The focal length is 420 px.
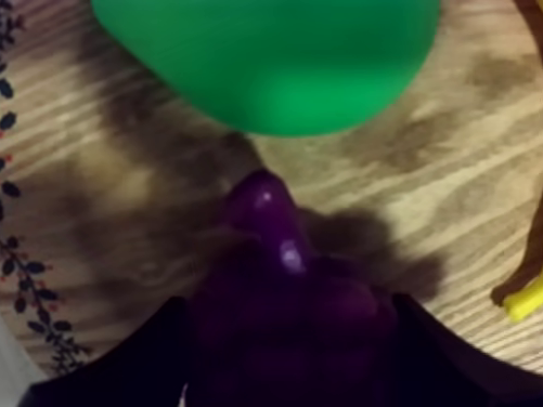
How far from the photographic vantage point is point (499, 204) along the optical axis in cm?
14.1

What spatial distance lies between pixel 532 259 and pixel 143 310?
158 mm

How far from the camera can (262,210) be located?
10.6 cm

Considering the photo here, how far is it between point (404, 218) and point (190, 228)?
75 mm

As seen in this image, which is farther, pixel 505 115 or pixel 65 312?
pixel 65 312

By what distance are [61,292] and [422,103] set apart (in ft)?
0.491

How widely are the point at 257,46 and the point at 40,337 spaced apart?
0.151 m

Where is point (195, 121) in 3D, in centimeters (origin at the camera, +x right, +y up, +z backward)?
(-2.4, 2.6, -13.0)

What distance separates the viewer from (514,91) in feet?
0.415

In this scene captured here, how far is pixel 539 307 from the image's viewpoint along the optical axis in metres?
0.155

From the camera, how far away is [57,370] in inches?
6.25

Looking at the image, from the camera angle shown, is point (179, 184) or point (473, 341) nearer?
point (179, 184)

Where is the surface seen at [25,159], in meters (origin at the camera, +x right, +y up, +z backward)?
(-0.087, 0.016, -0.130)

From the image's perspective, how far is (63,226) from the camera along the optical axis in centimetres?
13.9

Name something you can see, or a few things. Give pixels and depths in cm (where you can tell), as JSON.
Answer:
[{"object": "grapes", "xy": [288, 292]}, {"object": "green pear", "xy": [272, 54], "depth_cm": 7.7}]

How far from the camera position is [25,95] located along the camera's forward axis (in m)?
0.122

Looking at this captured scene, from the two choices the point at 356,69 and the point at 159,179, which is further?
the point at 159,179

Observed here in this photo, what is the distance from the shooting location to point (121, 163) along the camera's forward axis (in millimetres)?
134
